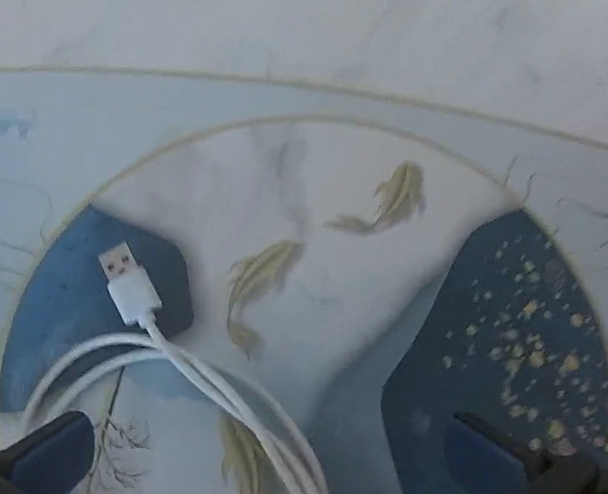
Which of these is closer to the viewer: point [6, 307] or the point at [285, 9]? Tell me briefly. point [6, 307]
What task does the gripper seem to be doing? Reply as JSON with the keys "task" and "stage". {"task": "probably picking up the white USB cable", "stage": "not yet grasped"}
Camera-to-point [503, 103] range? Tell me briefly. 266 mm or so.
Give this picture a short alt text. White USB cable on a fish-patterned surface
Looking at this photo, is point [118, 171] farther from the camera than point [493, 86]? no
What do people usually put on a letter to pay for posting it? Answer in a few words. A postage stamp
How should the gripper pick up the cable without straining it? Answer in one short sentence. Grip it gently by the plastic plug housing rather than pulling on the thin cord.
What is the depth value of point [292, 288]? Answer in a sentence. It's roughly 204 mm from the lens.
